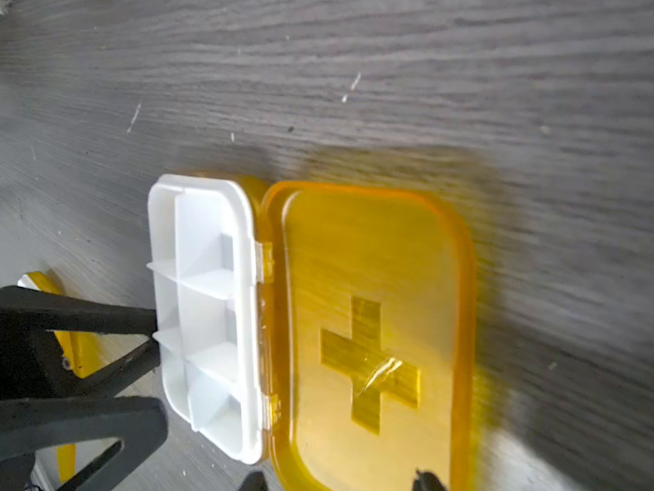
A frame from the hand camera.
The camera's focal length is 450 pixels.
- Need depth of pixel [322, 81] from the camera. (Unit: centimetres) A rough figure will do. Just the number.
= 13
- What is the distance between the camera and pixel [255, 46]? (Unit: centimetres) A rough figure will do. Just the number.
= 14
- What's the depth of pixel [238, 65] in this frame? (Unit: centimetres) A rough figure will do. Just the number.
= 15
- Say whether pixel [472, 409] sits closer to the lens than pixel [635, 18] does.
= no
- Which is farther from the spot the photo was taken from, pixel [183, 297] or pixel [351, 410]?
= pixel [183, 297]
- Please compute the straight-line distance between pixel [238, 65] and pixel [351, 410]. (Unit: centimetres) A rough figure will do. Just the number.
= 11
